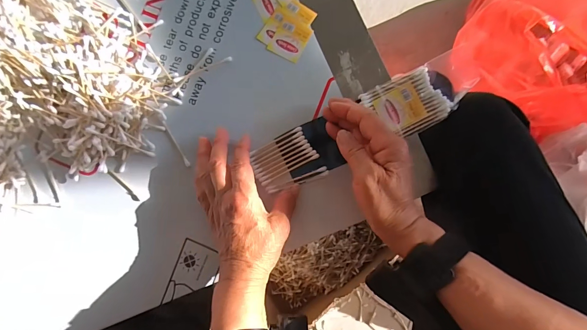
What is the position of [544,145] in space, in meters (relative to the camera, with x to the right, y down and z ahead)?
(0.567, -0.044, 0.708)

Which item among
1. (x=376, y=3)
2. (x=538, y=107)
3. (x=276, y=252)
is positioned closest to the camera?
(x=276, y=252)

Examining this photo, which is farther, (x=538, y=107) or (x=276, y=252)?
(x=538, y=107)

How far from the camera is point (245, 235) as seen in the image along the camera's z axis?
295mm

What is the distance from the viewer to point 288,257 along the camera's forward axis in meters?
0.739

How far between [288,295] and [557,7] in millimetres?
806

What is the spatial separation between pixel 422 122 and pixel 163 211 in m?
0.309

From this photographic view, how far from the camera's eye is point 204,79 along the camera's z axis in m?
0.372

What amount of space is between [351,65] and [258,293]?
10.28 inches

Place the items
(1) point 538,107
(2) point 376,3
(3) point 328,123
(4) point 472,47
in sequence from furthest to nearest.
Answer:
(2) point 376,3 > (4) point 472,47 > (1) point 538,107 > (3) point 328,123

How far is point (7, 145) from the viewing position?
38.0cm

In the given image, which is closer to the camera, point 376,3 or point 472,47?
point 472,47

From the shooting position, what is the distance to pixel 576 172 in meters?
0.607

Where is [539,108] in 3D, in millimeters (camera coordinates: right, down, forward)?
(432, -99, 551)

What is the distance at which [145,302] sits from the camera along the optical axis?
362 mm

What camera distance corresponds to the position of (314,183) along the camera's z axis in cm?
34.9

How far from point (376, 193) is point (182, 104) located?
0.248 meters

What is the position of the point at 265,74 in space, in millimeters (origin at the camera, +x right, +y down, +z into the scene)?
(-34, -107, 367)

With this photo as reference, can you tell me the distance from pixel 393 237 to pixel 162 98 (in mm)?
302

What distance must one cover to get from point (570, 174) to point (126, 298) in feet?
2.612

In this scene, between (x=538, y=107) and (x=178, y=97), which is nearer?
(x=178, y=97)

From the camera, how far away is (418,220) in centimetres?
27.5

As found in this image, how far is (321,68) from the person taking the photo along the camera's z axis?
1.176ft
